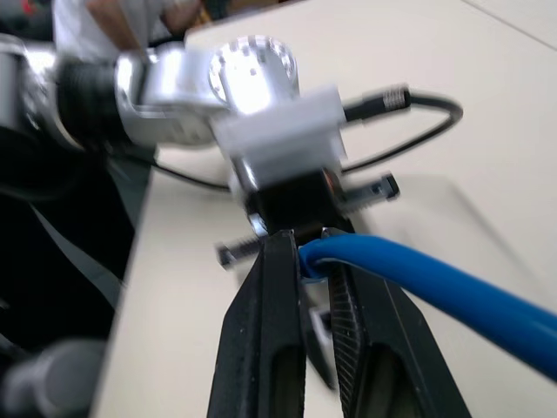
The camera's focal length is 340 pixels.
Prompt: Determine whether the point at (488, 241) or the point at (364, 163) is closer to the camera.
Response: the point at (488, 241)

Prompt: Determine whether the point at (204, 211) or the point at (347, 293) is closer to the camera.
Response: the point at (347, 293)

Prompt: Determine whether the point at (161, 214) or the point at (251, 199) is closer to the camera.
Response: the point at (251, 199)

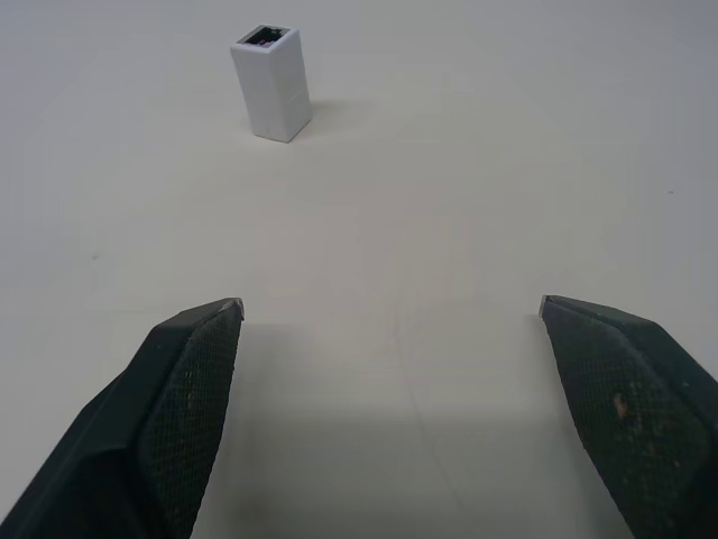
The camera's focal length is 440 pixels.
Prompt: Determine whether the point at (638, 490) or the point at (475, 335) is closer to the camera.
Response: the point at (638, 490)

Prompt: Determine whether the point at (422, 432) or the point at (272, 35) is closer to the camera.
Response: the point at (422, 432)

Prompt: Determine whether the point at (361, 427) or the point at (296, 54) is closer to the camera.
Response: the point at (361, 427)

